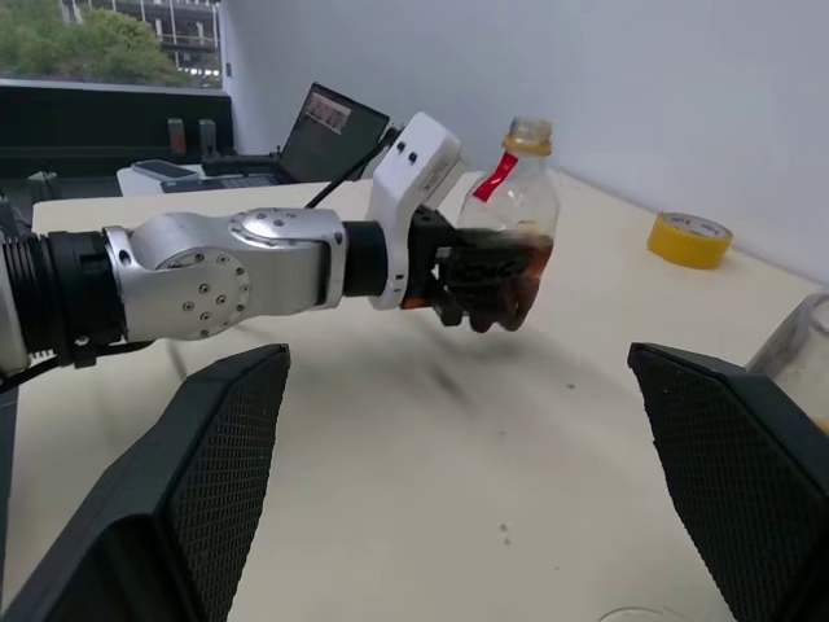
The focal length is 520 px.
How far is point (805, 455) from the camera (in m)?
0.063
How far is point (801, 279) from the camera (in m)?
0.570
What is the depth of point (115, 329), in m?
0.238
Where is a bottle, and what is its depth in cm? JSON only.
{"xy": [511, 207], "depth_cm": 33.4}
